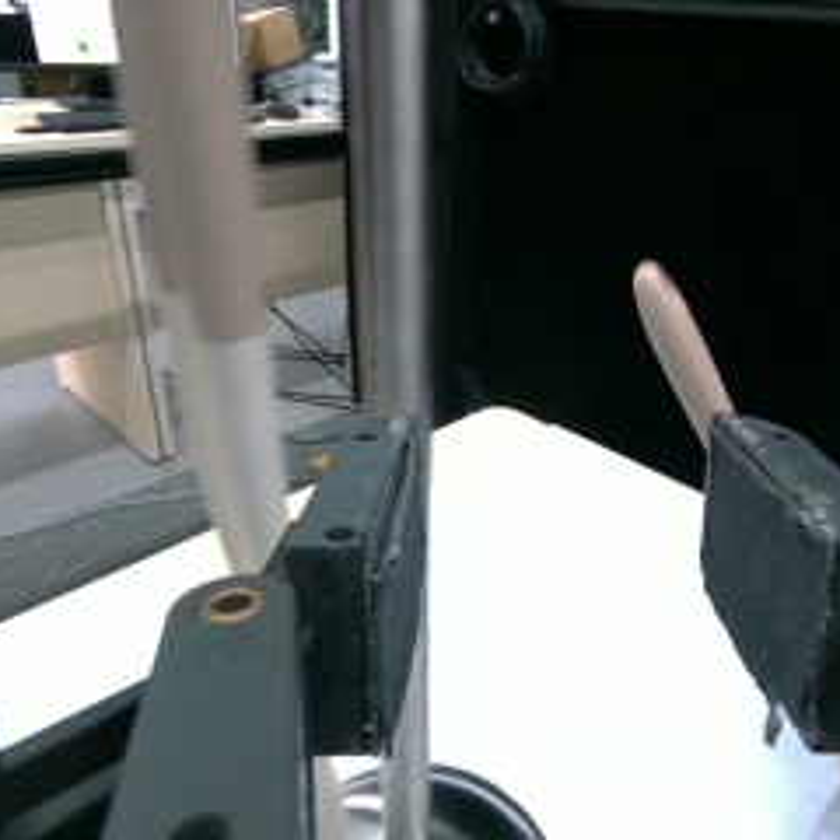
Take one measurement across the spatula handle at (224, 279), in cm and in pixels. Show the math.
True size ≈ 1.8 cm
Opposite edges: (165, 288), (262, 274)
Apparent size = √((262 − 165)² + (288 − 274)²) = 98 px
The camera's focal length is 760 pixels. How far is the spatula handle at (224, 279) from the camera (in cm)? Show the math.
Distance = focal length × true size / apparent size = 760 × 1.8 / 98 = 14.0 cm
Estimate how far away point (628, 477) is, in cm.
62.3
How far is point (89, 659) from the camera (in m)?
0.45
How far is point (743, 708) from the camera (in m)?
0.42
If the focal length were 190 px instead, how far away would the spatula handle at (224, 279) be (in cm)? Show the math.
Distance = focal length × true size / apparent size = 190 × 1.8 / 98 = 3.5 cm
